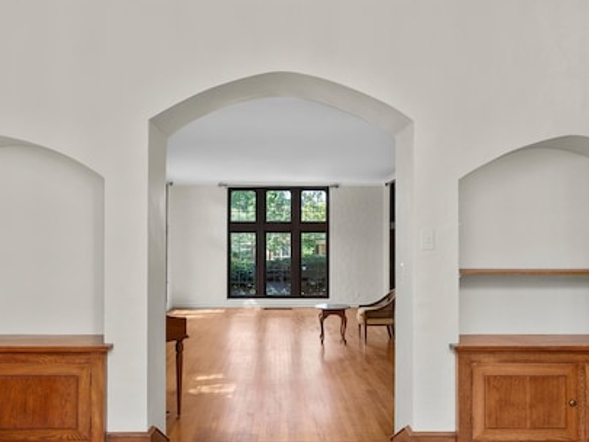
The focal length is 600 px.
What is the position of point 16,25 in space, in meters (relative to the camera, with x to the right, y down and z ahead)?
(-1.79, -1.25, 3.89)

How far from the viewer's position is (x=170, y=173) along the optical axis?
12.6 metres

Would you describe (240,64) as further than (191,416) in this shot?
No

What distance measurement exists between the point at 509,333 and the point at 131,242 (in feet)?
8.82

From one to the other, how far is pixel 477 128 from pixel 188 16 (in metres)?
2.00

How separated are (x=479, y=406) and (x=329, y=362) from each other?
3871 millimetres

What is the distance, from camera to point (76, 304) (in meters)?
4.18

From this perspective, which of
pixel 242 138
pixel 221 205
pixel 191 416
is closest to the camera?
pixel 191 416

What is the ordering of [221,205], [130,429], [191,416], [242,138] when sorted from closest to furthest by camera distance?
[130,429], [191,416], [242,138], [221,205]

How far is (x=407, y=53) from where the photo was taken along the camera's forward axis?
4.00 meters

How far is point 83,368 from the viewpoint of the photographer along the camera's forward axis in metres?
3.67

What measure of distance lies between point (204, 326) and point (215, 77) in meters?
7.67

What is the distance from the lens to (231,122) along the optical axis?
7.61 metres

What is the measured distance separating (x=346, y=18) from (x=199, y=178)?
9.71 m

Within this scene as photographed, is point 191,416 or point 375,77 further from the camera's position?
point 191,416

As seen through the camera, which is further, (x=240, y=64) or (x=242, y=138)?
(x=242, y=138)

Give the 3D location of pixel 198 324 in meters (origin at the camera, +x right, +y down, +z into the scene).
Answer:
(-1.80, 1.95, 11.15)

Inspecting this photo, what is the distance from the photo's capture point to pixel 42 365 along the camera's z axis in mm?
3647

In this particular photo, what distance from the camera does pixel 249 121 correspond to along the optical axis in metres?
7.55

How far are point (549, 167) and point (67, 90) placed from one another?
3337 millimetres

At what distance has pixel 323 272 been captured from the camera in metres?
14.7

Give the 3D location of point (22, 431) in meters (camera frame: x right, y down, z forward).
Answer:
(-1.69, 1.30, 3.61)

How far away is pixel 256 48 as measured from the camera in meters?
3.95
